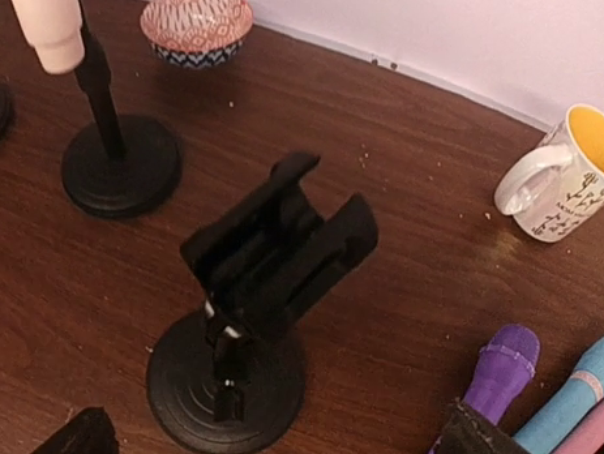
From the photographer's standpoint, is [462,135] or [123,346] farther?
[462,135]

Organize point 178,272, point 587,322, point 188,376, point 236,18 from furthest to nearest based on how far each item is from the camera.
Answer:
1. point 236,18
2. point 587,322
3. point 178,272
4. point 188,376

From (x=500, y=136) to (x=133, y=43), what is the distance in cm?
44.0

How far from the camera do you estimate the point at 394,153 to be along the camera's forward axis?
0.43 metres

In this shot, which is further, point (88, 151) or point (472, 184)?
point (472, 184)

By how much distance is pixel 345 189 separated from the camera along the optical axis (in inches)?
15.87

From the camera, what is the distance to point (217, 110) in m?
0.42

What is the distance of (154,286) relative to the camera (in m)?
0.33

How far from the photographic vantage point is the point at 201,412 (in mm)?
278

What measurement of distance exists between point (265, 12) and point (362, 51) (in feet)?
0.43

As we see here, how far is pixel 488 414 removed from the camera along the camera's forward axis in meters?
0.29

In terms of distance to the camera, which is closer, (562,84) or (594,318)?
(594,318)

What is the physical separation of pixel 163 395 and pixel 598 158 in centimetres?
43.1

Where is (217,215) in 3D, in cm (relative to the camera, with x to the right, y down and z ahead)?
(-7.1, -0.9, 36.8)

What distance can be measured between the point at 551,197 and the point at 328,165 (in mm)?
212

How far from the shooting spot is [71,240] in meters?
0.33

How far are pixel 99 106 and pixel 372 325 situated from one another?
10.57 inches

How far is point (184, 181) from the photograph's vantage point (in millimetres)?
379

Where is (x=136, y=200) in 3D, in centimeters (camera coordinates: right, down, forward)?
(-13.6, -2.1, 34.5)

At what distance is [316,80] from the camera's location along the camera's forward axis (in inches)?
18.36

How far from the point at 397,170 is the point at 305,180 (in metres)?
0.09

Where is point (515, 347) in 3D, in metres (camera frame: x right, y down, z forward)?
(0.166, 0.095, 0.309)

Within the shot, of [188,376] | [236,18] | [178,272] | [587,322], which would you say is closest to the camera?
[188,376]
